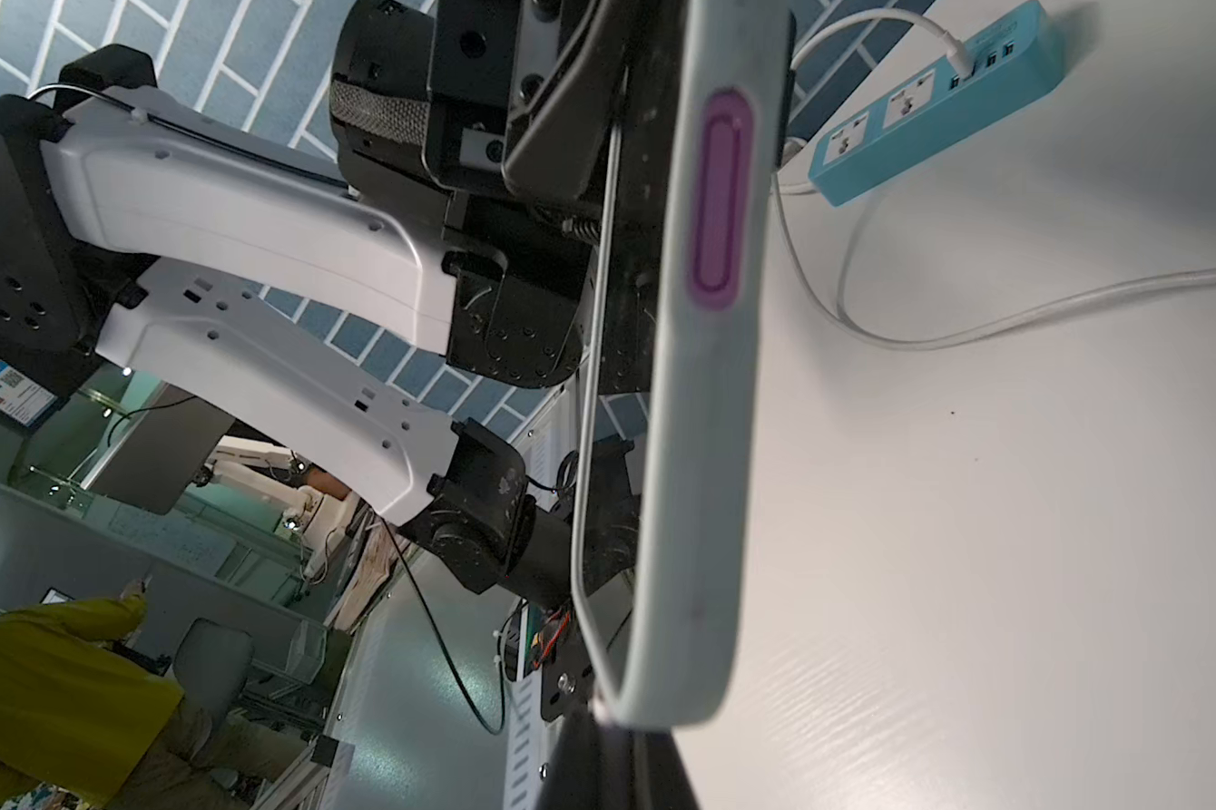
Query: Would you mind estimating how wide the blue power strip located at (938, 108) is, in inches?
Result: 2 in
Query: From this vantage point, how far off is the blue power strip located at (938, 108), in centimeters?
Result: 38 cm
